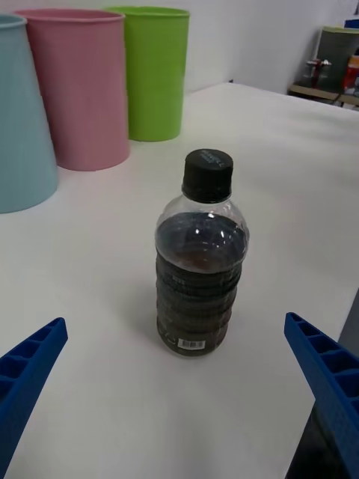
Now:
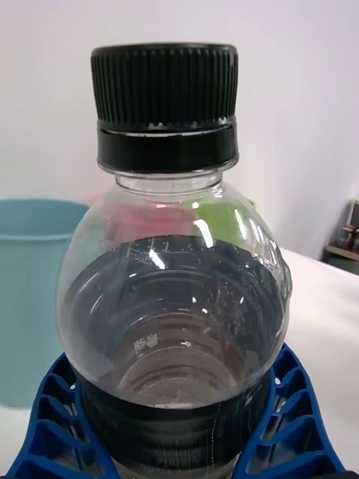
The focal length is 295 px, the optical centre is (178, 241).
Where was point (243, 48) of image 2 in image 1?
out of view
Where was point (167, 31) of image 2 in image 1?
out of view
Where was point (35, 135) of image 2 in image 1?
out of view
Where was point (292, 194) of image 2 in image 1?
[247, 15]
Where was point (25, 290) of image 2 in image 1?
out of view
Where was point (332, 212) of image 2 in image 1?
[296, 42]
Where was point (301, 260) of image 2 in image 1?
[257, 91]
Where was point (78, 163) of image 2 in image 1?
out of view
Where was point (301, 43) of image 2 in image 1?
out of view
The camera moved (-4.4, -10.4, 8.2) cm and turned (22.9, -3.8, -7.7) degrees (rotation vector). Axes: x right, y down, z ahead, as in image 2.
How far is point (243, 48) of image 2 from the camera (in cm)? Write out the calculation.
Match in image 1: out of view, so can't triangulate
Estimated depth ≈ 63.4 cm
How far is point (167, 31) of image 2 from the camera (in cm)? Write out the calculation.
Match in image 1: out of view, so can't triangulate
Estimated depth ≈ 49.8 cm
